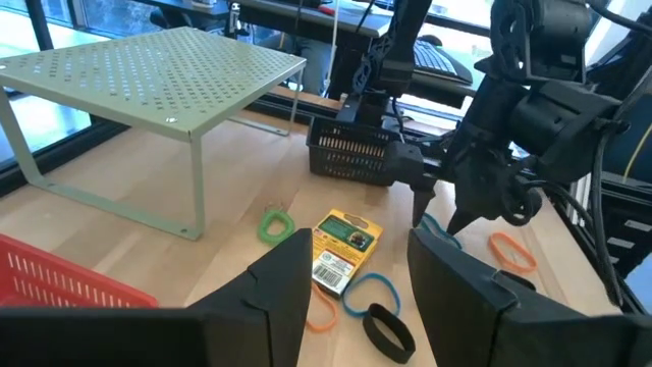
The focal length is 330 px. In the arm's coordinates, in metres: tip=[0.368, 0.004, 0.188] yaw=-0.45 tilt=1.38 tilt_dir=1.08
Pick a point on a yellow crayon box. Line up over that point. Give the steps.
Yellow crayon box: at (344, 233)
Where the gripper would land: below the image
Error right in the image ≈ 0.043 m
Error up in the image ≈ 0.222 m
Image right, in the arm's axes = (cos(yaw), sin(yaw)) = (cos(-0.45), sin(-0.45)) = (0.900, -0.435)
Image up, in the arm's axes = (-sin(yaw), cos(yaw)) = (0.435, 0.900)
Move = error right · image right + error up · image up = 0.043 · (0.900, -0.435) + 0.222 · (0.435, 0.900) = (0.135, 0.181) m
Target = tip + move = (0.368, 0.004) + (0.135, 0.181) = (0.503, 0.185) m
Length of the move = √(0.135² + 0.181²) = 0.226 m
Lined up already (within 0.02 m)? 0.226 ≥ 0.02, so no
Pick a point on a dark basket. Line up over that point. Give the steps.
Dark basket: at (354, 166)
Where the gripper would land: below the image
Error right in the image ≈ 0.055 m
Error up in the image ≈ 0.348 m
Image right, in the arm's axes = (cos(yaw), sin(yaw)) = (cos(-0.45), sin(-0.45)) = (0.900, -0.435)
Image up, in the arm's axes = (-sin(yaw), cos(yaw)) = (0.435, 0.900)
Move = error right · image right + error up · image up = 0.055 · (0.900, -0.435) + 0.348 · (0.435, 0.900) = (0.201, 0.289) m
Target = tip + move = (0.368, 0.004) + (0.201, 0.289) = (0.569, 0.293) m
Length of the move = √(0.201² + 0.289²) = 0.352 m
Lined up already (within 0.02 m)? 0.352 ≥ 0.02, so no
